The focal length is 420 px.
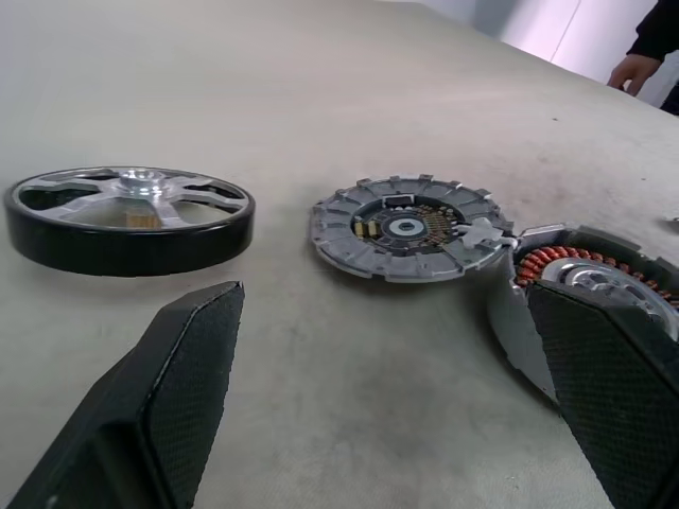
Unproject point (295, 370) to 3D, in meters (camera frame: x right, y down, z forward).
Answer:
(-0.013, 0.034, 0.124)

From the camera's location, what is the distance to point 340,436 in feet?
0.363

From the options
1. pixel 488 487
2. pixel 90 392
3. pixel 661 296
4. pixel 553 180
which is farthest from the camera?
pixel 553 180

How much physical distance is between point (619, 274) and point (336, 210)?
0.365 ft

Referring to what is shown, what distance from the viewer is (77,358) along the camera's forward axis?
0.374 feet

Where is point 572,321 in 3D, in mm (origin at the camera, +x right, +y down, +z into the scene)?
(46, 13, 82)

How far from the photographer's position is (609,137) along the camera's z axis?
35.9 cm

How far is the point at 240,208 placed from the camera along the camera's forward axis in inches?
6.10

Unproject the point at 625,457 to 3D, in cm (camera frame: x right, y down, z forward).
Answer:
(4.7, 3.3, 6.8)

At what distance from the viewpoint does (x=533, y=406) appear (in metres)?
0.128

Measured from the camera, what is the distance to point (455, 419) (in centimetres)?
12.1

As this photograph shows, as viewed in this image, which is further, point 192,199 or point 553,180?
point 553,180

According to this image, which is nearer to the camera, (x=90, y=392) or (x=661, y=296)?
(x=90, y=392)

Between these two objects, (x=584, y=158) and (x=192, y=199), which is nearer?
(x=192, y=199)

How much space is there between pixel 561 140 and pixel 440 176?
0.153 m

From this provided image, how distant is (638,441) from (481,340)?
82mm

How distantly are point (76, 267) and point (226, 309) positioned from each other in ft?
0.189

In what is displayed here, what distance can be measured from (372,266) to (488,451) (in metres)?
0.067

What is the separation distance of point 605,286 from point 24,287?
19.3 cm

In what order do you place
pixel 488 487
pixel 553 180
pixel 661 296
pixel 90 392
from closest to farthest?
pixel 90 392 < pixel 488 487 < pixel 661 296 < pixel 553 180

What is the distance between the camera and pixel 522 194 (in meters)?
0.241

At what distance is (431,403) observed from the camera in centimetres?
12.3

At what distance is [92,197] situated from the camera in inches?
5.77
